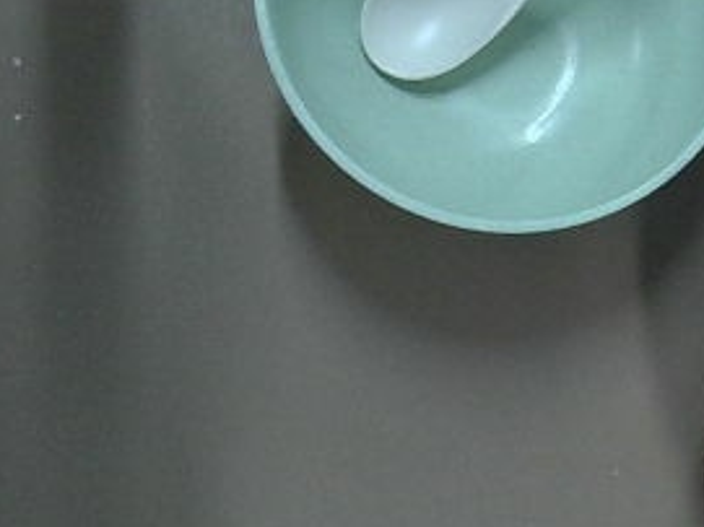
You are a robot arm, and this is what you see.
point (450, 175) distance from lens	35.7 centimetres
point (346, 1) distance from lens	36.3 centimetres
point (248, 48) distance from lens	37.9 centimetres
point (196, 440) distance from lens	36.1 centimetres
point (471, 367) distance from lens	36.2 centimetres
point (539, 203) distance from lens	33.7 centimetres
